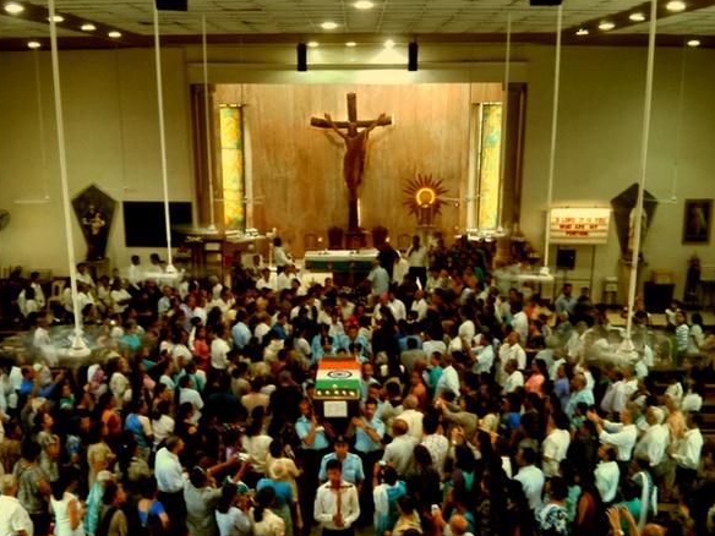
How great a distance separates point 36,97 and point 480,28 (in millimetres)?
9140

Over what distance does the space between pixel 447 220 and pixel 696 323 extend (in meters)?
8.59

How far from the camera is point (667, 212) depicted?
1524cm

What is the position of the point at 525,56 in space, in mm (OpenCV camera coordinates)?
(3334, -4183, 14791)

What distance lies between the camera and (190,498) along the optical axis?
5.89 metres

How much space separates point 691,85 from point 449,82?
4744mm

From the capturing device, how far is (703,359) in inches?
389

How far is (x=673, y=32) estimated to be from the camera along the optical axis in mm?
12757

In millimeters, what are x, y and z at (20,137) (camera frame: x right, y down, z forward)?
(-7015, -2712, 15551)

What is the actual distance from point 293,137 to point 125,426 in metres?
12.0

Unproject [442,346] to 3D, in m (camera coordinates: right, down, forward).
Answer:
(1.01, 0.94, 8.90)

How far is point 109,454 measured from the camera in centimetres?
642

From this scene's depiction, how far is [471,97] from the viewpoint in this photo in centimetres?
1651

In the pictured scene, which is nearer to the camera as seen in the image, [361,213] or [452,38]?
[452,38]

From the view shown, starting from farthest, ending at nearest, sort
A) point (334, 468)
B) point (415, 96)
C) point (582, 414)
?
point (415, 96), point (582, 414), point (334, 468)

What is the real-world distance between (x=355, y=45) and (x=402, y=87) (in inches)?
119

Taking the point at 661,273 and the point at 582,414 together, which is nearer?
the point at 582,414

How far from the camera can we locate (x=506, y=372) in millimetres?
8185

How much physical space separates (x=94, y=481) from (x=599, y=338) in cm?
577

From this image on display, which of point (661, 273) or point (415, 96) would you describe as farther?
point (415, 96)

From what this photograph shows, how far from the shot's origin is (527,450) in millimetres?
6013

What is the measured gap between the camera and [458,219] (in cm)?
1814

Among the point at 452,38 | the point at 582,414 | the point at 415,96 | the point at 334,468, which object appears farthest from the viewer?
the point at 415,96
